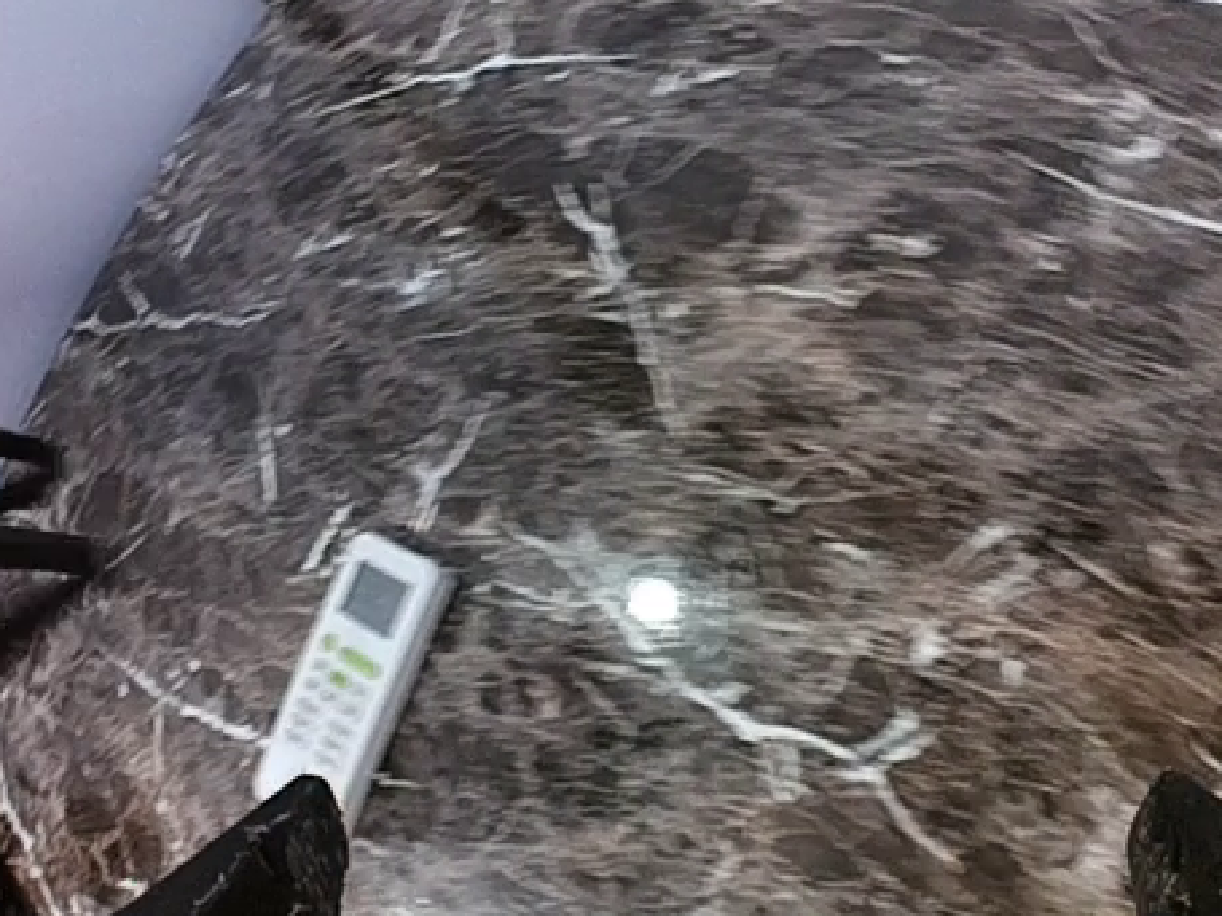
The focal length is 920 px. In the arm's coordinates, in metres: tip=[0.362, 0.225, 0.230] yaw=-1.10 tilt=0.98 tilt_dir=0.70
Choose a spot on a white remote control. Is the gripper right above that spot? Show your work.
White remote control: pixel (374, 624)
Spot straight below the gripper: (950, 823)
Error right in the image ≈ -0.237 m
Error up in the image ≈ 0.080 m
Image right, in the arm's axes = (cos(yaw), sin(yaw)) = (cos(-1.10), sin(-1.10)) = (0.454, -0.891)
Image up, in the arm's axes = (-sin(yaw), cos(yaw)) = (0.891, 0.454)
Move = error right * image right + error up * image up = -0.237 * (0.454, -0.891) + 0.080 * (0.891, 0.454) = (-0.036, 0.247) m
Goal = tip + move = (0.362, 0.225) + (-0.036, 0.247) = (0.326, 0.472) m
Distance to move = sqrt((-0.036)^2 + 0.247^2) = 0.250 m
Lined up (within 0.02 m)? 0.250 >= 0.02, so no
